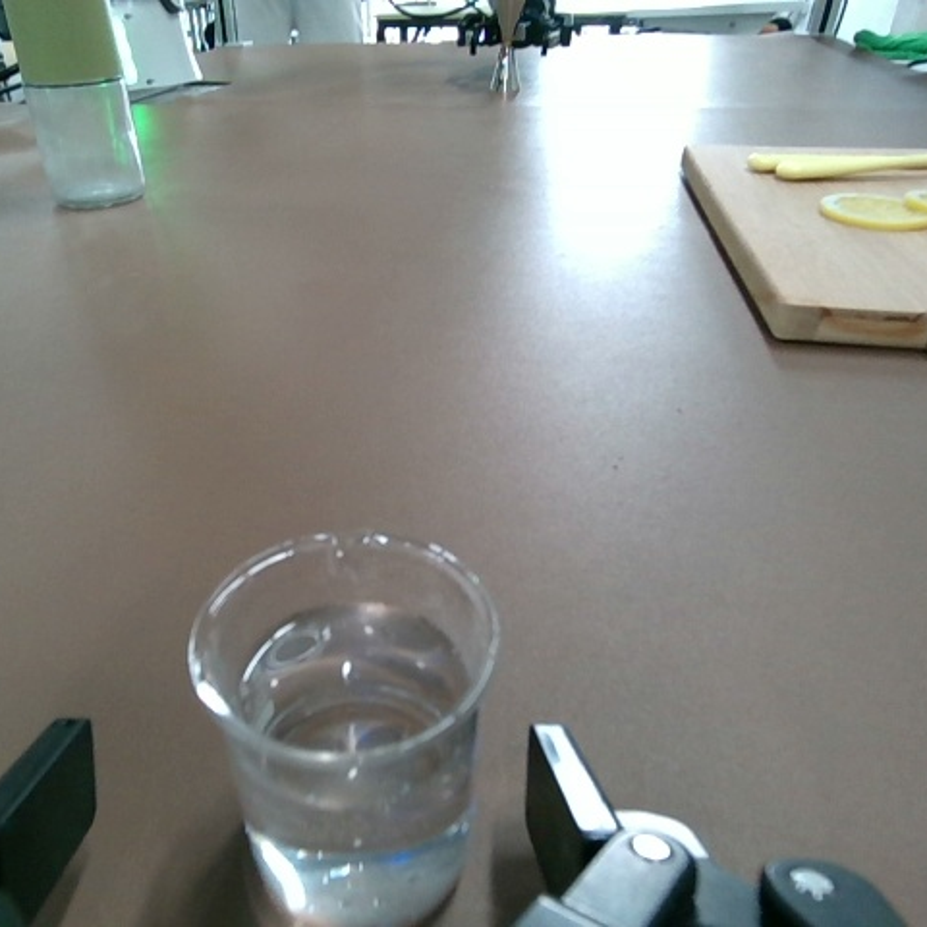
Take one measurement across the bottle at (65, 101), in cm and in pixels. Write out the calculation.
Real size ≈ 6.9 cm
Edges: (29, 109), (125, 88)
Size in pixels = √((125 - 29)² + (109 - 88)²) = 98 px
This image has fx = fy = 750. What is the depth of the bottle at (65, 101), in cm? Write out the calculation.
Depth = focal length × real size / size in pixels = 750 × 6.9 / 98 = 52.8 cm
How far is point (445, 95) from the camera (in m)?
0.94
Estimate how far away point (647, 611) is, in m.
0.20
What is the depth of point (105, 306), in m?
0.39
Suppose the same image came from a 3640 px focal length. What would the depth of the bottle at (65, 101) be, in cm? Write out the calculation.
Depth = focal length × real size / size in pixels = 3640 × 6.9 / 98 = 256.3 cm
